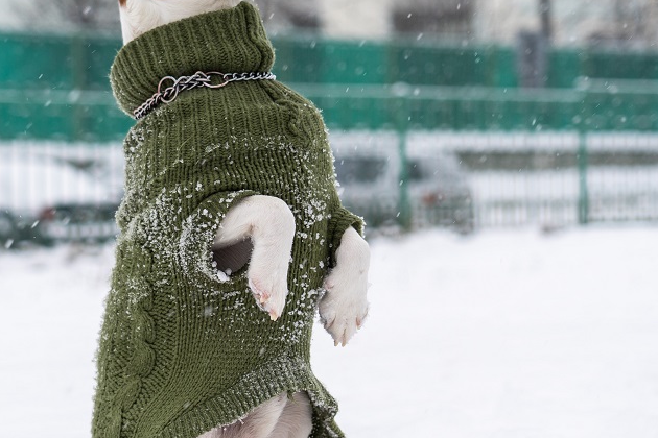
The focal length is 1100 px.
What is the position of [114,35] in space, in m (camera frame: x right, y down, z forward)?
(-3.25, -2.77, 16.56)

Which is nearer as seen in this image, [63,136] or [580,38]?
[63,136]

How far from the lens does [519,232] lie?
37.9 feet

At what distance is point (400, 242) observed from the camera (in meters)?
10.9

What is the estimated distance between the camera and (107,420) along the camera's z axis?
2.93m

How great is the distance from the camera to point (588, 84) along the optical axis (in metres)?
12.5

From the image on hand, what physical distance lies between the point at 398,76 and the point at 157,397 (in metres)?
15.2

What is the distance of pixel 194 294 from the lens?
9.05ft

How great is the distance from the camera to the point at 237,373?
2.78 metres

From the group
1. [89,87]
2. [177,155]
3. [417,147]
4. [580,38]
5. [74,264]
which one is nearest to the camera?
[177,155]

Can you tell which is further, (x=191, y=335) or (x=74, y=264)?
(x=74, y=264)

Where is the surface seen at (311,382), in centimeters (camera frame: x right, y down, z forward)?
(-5, 44, 300)

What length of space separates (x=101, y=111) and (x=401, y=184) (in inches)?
119

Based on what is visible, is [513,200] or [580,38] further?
[580,38]

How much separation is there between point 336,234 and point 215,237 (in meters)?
0.41

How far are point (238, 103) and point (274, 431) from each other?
0.93 meters

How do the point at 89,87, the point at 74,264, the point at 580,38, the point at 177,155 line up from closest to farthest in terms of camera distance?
1. the point at 177,155
2. the point at 74,264
3. the point at 89,87
4. the point at 580,38

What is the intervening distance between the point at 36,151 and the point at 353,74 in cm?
821

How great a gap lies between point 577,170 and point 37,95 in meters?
5.76

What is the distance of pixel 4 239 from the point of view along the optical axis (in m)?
9.64

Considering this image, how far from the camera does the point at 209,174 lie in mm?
2687

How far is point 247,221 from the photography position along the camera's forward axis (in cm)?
264

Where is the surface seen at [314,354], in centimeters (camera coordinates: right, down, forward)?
(-8, 76, 619)
